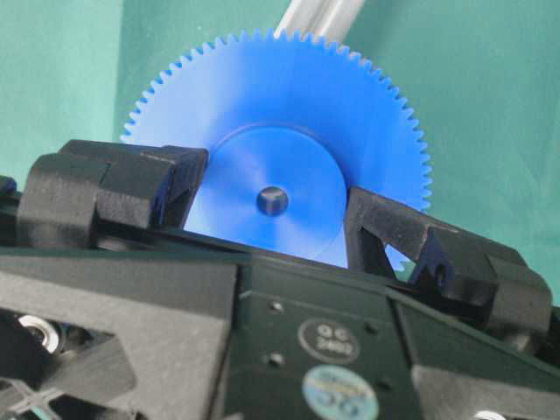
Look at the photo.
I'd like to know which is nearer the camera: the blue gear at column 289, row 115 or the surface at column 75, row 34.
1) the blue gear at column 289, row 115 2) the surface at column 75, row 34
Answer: 1
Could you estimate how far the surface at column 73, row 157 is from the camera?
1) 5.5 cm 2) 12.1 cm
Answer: 2
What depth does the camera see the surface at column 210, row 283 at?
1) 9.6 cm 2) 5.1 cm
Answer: 1
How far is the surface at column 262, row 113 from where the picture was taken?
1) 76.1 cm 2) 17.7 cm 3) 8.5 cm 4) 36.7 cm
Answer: 2
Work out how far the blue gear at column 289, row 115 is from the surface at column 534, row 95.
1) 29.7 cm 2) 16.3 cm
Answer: 2
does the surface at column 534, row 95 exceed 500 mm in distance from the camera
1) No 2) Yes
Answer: 1
